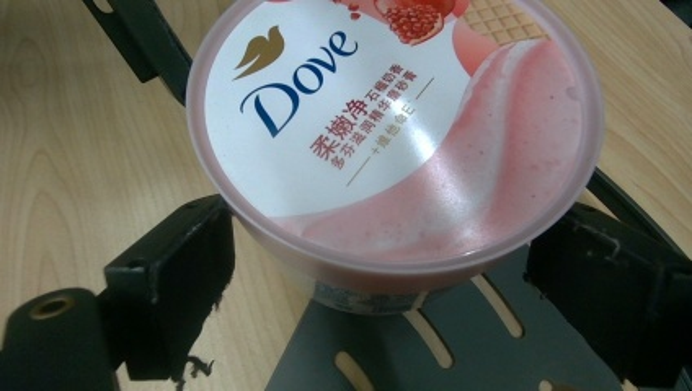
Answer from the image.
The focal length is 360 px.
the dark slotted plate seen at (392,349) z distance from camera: 17 cm.
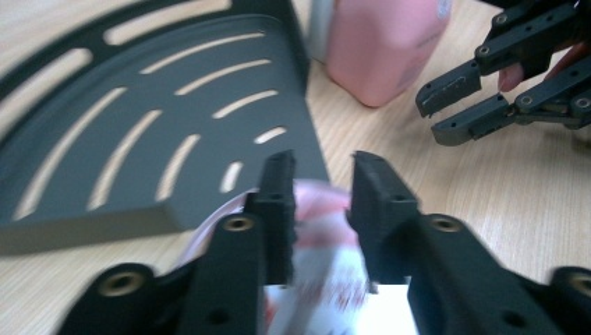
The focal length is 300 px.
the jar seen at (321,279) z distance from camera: 11 cm.
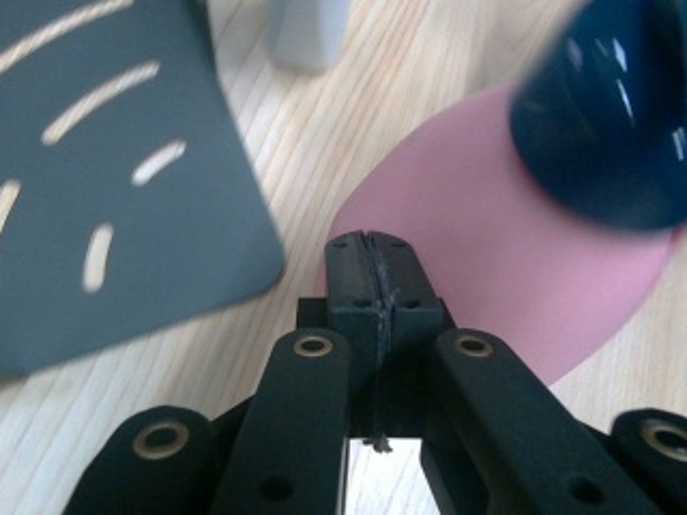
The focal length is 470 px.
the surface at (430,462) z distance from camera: 8 cm.
